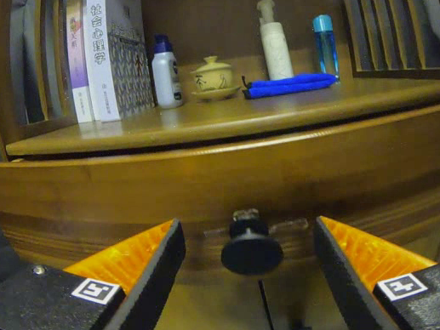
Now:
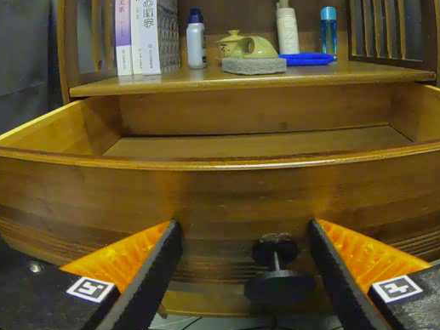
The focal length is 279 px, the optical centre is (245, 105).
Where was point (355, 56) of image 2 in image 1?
[360, 72]
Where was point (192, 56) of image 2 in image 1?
[162, 93]
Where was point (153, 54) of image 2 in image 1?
[109, 95]
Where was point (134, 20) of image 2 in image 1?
[88, 56]
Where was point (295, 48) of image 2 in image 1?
[288, 71]
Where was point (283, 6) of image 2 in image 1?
[268, 21]
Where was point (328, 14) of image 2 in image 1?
[322, 25]
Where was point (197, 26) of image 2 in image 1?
[164, 56]
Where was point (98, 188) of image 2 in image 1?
moved
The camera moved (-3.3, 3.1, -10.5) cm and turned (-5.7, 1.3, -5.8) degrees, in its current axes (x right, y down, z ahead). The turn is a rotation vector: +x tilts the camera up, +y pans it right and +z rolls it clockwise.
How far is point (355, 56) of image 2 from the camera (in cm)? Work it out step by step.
In image 1: (360, 72)
Lens distortion: too large to triangulate
Estimated depth ≈ 61.0 cm
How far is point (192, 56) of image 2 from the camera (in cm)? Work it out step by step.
In image 1: (162, 93)
Lens distortion: too large to triangulate
Estimated depth ≈ 52.6 cm
